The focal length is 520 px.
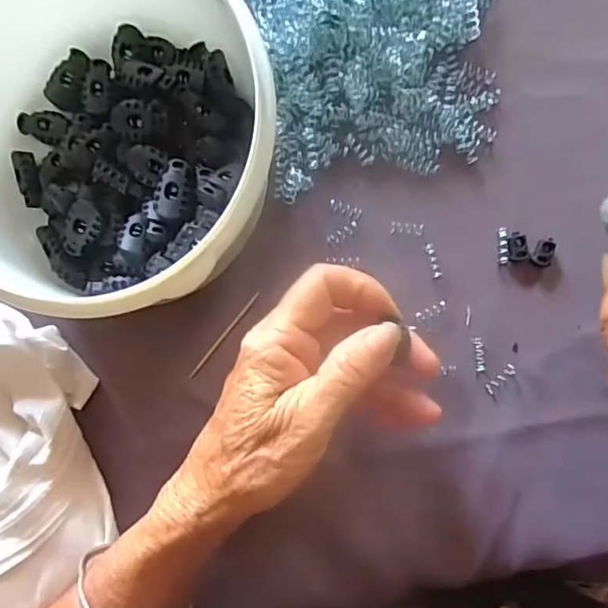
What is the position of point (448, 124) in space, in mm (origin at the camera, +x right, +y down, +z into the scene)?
(77, -91, 295)

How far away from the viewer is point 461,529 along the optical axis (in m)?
0.267

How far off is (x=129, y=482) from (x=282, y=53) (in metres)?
0.244

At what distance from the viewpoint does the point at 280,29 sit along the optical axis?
0.293 meters

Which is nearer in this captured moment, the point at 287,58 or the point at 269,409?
the point at 269,409

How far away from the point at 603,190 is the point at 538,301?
0.068 meters

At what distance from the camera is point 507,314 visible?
0.940 ft

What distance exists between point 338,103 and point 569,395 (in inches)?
7.85

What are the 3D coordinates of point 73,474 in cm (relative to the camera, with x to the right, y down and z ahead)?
(-12.2, 9.3, 27.1)

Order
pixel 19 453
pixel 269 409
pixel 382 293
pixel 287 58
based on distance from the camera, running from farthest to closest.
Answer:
pixel 287 58 > pixel 19 453 > pixel 382 293 > pixel 269 409

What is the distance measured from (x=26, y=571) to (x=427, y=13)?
35.5cm

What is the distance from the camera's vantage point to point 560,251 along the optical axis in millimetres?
285

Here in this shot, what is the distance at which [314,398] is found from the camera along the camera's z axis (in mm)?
210

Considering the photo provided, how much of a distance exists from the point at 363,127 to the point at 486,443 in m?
0.182

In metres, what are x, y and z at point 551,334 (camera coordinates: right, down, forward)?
(0.136, 0.019, 0.282)

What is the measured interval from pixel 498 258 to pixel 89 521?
265mm

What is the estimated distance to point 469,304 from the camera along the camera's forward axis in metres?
0.289

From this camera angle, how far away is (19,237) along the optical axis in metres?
0.287

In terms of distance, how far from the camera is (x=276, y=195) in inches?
11.76

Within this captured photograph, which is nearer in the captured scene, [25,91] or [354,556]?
[354,556]

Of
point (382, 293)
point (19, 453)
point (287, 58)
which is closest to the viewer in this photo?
point (382, 293)

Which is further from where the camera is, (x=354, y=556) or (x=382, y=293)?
(x=354, y=556)

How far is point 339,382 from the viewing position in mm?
213
